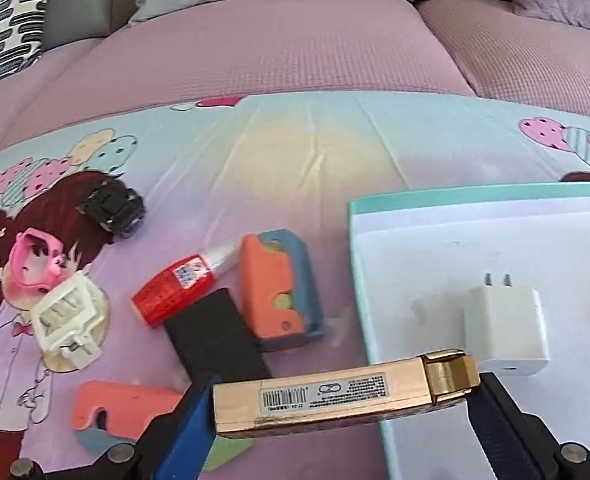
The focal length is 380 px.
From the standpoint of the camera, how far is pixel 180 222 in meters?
0.261

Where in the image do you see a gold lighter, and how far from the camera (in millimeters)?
(345,399), 96 millimeters

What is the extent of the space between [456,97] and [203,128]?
251 mm

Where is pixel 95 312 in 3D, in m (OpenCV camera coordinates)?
(-0.124, 0.041, 0.203)

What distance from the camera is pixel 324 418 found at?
94 mm

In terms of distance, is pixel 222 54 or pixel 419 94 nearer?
pixel 419 94

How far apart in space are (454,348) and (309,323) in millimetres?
78

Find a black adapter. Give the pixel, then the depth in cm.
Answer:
(217, 342), 17.8 cm

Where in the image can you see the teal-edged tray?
[374,323]

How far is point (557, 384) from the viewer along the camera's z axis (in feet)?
0.504

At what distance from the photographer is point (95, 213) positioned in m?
0.253

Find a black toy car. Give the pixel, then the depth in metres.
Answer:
(111, 204), 0.250 metres

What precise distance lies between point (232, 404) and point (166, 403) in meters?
0.088

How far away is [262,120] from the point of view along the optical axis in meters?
0.329

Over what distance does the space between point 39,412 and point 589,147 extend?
504 millimetres

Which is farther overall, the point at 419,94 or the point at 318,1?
the point at 318,1

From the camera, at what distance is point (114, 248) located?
255 mm

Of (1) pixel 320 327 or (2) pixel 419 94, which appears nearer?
(1) pixel 320 327

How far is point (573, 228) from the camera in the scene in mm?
216

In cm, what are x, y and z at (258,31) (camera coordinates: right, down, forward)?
(-6.4, -31.7, 50.4)

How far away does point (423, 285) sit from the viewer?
205mm

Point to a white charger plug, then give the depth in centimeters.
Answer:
[505,323], 15.6 centimeters

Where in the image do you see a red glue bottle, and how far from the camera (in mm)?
(180, 281), 212 mm
